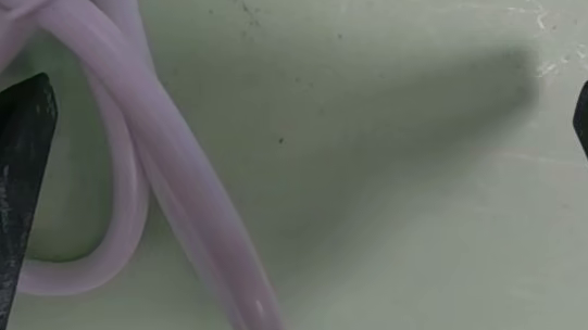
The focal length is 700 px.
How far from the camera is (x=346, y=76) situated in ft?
0.435

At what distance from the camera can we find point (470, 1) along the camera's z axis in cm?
13.1

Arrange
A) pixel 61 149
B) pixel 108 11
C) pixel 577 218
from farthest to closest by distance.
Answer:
pixel 577 218, pixel 61 149, pixel 108 11

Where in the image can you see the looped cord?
[174,186]

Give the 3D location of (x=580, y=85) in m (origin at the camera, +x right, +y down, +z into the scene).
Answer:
(0.056, -0.016, 0.140)

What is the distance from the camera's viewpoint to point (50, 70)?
0.124 metres

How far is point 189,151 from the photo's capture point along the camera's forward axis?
0.094 m

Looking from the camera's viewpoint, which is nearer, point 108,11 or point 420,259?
point 108,11

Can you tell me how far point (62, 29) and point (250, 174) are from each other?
2.28 inches

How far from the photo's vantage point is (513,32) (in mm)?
134

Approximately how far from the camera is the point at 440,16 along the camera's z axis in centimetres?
13.1

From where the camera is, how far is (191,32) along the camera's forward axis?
4.95 inches

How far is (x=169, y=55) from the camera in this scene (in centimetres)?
12.7

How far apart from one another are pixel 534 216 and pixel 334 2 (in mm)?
62

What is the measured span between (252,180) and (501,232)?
5.4cm

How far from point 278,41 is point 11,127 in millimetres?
51

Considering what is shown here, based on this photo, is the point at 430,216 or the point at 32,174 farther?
the point at 430,216

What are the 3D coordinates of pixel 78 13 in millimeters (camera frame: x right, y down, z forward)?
(-27, -19, 85)
